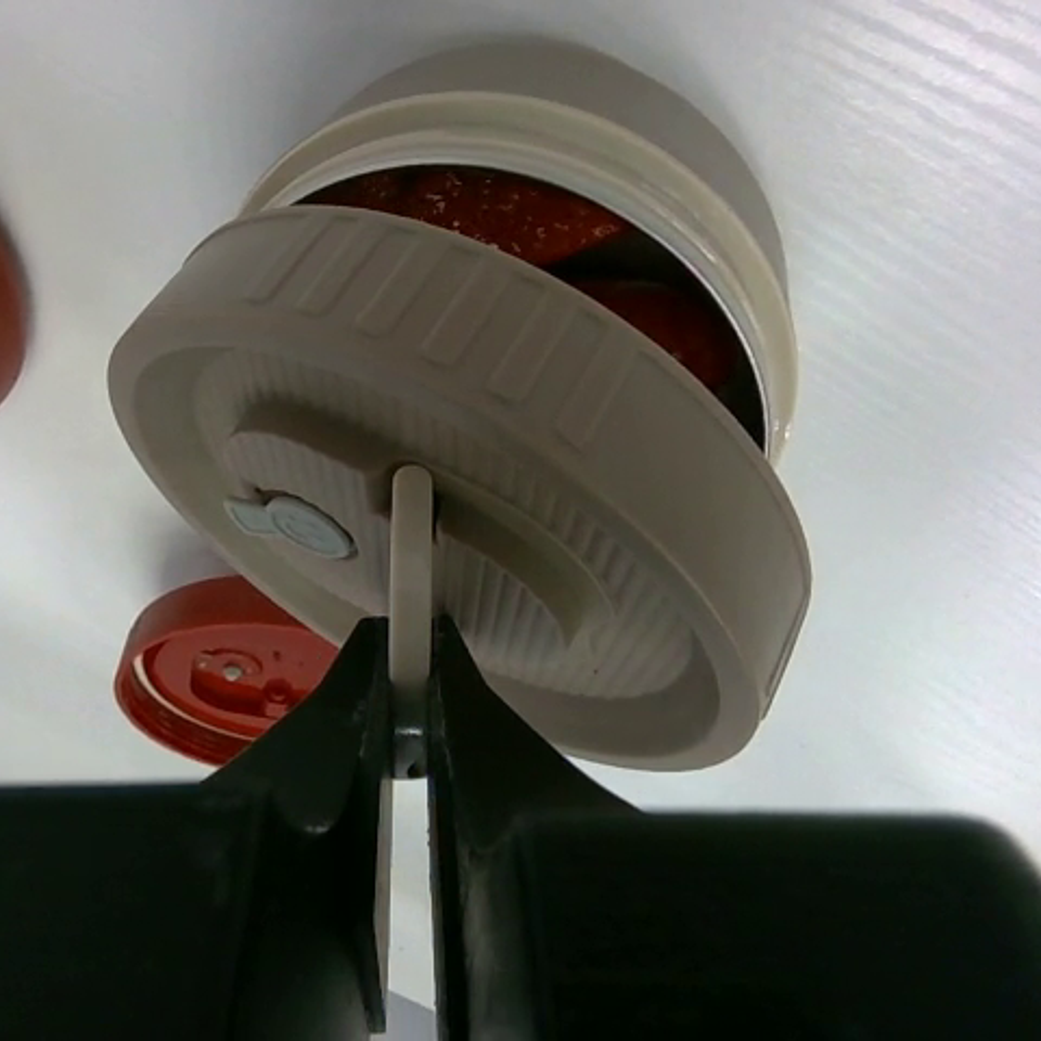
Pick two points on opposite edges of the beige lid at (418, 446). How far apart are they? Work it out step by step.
True size ≈ 9.6 cm
Edges: (141, 315), (798, 626)
Size in the image = sqrt((798 - 141)^2 + (626 - 315)^2) = 727 px
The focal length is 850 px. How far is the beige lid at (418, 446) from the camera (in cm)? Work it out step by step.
Depth = focal length * true size / size in the image = 850 * 9.6 / 727 = 11.2 cm
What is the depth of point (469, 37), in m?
0.16
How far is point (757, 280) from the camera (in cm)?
14.2
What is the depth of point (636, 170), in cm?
12.9
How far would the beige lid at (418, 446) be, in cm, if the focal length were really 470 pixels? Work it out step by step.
Depth = focal length * true size / size in the image = 470 * 9.6 / 727 = 6.2 cm
